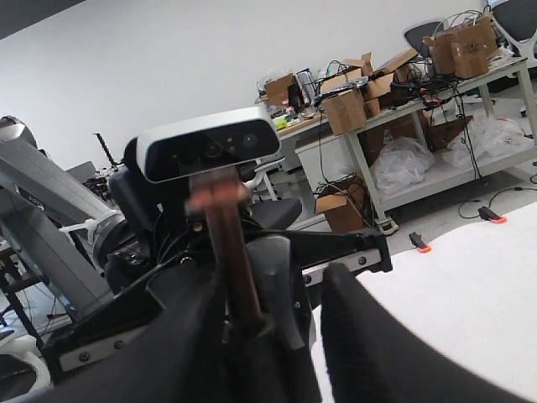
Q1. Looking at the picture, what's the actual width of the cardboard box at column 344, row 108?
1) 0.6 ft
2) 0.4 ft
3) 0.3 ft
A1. 1)

